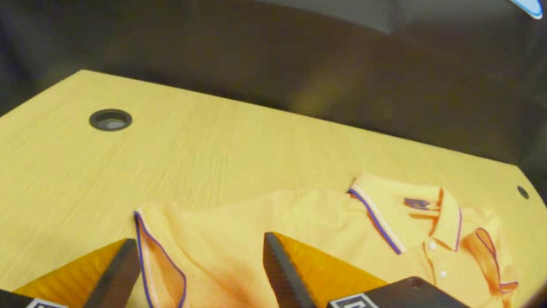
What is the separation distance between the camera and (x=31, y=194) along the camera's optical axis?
17.8cm

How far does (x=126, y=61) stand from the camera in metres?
0.405

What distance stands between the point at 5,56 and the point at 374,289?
0.759 meters

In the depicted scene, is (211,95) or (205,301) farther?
(211,95)

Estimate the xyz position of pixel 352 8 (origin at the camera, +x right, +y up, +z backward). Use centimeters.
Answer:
(13.9, 24.5, -36.2)

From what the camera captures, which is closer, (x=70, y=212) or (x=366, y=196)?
(x=70, y=212)

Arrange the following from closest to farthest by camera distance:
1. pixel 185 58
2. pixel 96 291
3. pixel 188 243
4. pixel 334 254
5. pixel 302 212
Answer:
pixel 96 291, pixel 188 243, pixel 334 254, pixel 302 212, pixel 185 58

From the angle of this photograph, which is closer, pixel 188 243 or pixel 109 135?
pixel 188 243

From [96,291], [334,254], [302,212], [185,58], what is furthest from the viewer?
[185,58]

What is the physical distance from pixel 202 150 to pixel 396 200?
0.255 meters

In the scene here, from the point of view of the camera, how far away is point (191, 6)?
1.164 feet

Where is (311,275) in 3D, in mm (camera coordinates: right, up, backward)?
(20, -61, -111)

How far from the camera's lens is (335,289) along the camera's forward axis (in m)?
0.099

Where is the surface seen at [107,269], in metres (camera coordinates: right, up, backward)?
(-0.070, -0.064, -0.099)

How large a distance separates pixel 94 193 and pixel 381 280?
9.55 inches

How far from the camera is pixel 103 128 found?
0.291 m

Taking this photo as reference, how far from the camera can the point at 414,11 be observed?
1.184 feet

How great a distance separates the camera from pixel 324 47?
0.400 metres

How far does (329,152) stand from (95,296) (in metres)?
0.349

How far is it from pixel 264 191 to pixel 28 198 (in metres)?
0.237

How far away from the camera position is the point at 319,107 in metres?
0.462

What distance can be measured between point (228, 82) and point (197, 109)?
0.282 ft

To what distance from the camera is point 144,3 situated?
0.345m
